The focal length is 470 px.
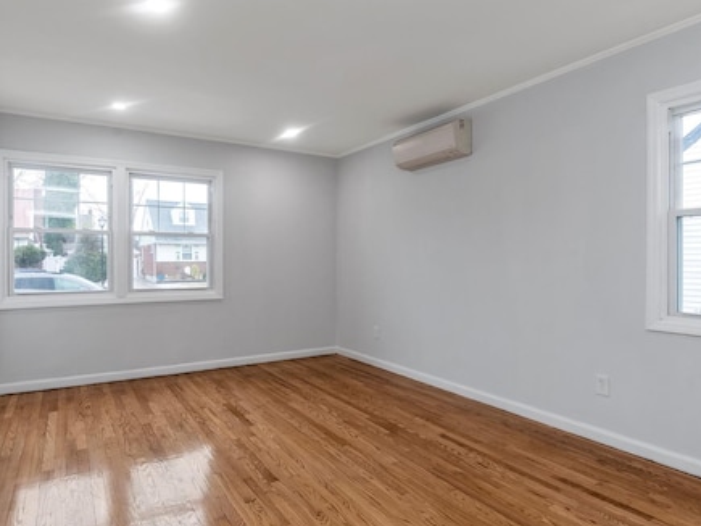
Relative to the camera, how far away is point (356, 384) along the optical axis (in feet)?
14.9

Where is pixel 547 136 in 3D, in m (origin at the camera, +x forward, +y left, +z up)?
(3.50, -1.45, 0.93)

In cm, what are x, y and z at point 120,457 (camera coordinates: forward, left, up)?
(284, 143, -121)

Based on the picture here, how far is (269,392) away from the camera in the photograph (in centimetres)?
424

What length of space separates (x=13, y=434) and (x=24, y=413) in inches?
18.7

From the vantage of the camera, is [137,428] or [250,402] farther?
[250,402]

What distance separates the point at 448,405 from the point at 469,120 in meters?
2.45

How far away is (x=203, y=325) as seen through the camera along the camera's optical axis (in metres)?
5.07

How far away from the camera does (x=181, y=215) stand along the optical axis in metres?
5.02

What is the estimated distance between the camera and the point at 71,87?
141 inches

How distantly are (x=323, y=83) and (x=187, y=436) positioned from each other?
2.77 meters

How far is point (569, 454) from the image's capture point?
2975 millimetres

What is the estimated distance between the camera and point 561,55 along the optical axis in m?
3.17

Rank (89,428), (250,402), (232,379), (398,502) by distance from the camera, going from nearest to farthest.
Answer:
1. (398,502)
2. (89,428)
3. (250,402)
4. (232,379)

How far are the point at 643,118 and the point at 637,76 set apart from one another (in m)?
0.28

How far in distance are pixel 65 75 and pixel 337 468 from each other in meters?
3.32

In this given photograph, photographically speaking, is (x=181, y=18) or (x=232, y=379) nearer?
(x=181, y=18)

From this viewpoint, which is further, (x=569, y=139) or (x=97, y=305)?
(x=97, y=305)

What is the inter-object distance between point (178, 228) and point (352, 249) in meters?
2.04

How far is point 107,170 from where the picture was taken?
455 cm

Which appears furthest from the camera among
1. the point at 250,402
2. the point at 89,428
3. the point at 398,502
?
the point at 250,402

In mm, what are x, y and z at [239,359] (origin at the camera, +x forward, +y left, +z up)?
(5281, 1278, -1096)

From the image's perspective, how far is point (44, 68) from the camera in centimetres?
321
